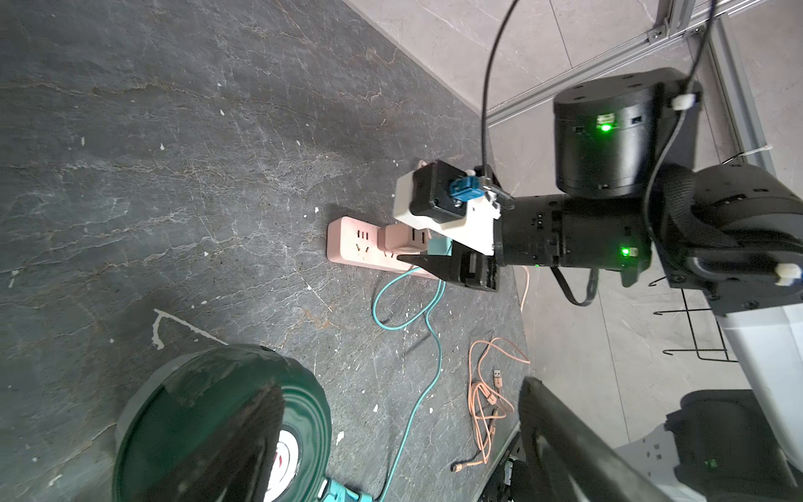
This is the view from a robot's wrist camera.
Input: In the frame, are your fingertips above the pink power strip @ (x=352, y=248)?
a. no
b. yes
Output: a
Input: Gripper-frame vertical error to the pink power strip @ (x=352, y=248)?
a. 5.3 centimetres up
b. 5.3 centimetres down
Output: b
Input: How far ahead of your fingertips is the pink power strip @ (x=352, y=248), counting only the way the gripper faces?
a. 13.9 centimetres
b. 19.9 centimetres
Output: b
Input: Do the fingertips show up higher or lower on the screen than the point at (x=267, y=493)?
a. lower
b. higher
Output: b
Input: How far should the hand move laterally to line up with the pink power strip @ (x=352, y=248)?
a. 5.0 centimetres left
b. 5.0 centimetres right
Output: a
